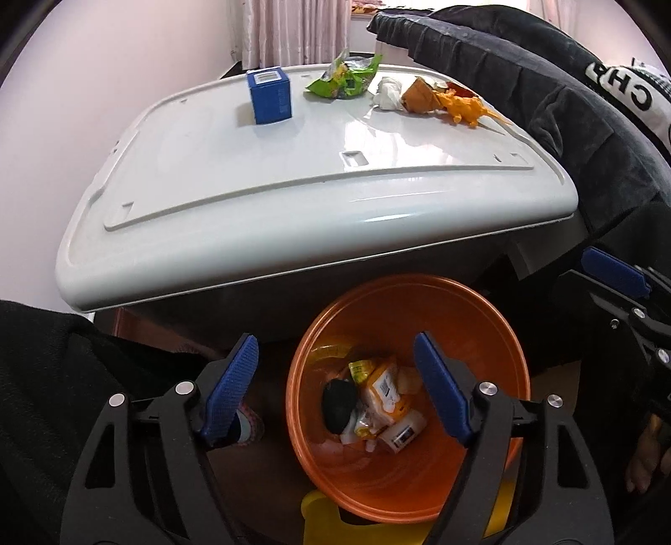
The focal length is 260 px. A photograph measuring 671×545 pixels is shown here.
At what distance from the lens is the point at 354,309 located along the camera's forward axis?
0.259 m

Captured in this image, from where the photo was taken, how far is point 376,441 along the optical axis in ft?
1.190

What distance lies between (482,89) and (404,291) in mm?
514

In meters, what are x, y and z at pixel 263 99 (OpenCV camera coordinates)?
(-0.084, -0.197, 0.237)

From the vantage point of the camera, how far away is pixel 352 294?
238mm

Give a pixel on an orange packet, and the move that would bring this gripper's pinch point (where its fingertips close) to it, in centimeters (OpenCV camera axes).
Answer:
(384, 390), offset (7.5, 15.1, 24.1)

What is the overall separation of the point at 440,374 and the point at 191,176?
247mm

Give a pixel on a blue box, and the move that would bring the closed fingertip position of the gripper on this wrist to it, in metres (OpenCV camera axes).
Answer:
(271, 97), offset (-0.075, -0.235, 0.106)

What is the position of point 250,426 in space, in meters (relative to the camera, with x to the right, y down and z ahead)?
(-0.145, 0.259, 0.360)

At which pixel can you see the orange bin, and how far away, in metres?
(403, 285), 0.248 metres

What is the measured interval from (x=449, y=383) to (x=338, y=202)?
0.466ft

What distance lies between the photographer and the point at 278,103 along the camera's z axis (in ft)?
0.809

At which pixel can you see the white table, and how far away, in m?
(294, 176), 0.198 m

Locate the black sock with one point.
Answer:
(340, 405)

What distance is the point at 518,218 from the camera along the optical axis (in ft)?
0.636

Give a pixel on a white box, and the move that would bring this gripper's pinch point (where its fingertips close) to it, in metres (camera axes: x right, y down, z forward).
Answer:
(403, 434), offset (0.107, 0.228, 0.217)

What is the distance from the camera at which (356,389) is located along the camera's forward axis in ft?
1.259

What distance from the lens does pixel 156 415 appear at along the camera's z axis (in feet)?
0.191

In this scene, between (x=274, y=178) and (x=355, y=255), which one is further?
(x=274, y=178)

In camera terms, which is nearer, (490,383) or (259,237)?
(490,383)

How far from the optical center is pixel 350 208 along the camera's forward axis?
175 mm

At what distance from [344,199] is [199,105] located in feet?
1.089

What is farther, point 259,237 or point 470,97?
point 470,97
